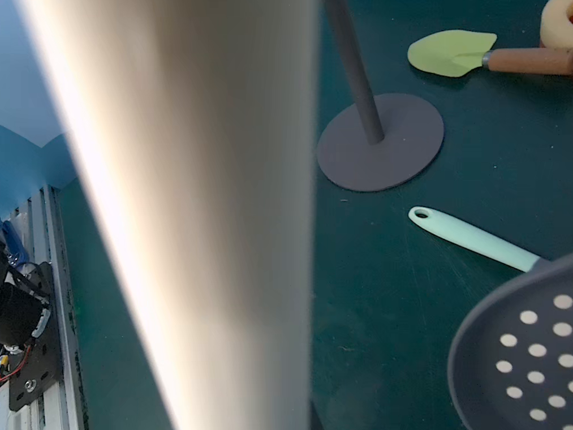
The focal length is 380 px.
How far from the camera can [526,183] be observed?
36.4cm

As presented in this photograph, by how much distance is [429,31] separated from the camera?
0.536 m

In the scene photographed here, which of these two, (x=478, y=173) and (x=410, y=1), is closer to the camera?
(x=478, y=173)

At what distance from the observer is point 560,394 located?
0.166m

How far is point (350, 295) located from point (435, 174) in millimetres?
146

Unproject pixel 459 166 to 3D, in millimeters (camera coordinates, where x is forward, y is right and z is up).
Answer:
(399, 169, 46)

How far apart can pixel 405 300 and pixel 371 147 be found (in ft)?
0.581

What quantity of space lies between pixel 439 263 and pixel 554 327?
0.648ft

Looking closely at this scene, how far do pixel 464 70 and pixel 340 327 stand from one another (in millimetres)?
315

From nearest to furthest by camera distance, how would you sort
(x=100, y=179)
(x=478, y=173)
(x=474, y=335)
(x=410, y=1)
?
(x=100, y=179) < (x=474, y=335) < (x=478, y=173) < (x=410, y=1)

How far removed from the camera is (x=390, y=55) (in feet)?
1.762

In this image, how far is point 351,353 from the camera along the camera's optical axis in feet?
1.088

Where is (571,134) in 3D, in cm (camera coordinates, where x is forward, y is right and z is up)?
(37.6, 25.6, 6.9)

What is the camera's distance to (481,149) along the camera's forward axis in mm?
401

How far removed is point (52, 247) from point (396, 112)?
533 millimetres

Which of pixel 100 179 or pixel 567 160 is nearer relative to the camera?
pixel 100 179

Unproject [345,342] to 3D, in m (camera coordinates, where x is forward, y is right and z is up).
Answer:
(0.339, 0.049, -0.102)

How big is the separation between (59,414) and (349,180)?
0.400 metres

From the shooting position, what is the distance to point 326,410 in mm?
313

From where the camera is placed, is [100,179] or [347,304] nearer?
[100,179]

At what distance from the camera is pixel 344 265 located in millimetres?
381

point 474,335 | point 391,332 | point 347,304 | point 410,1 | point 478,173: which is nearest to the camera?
point 474,335

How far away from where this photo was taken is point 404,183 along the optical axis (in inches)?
16.12
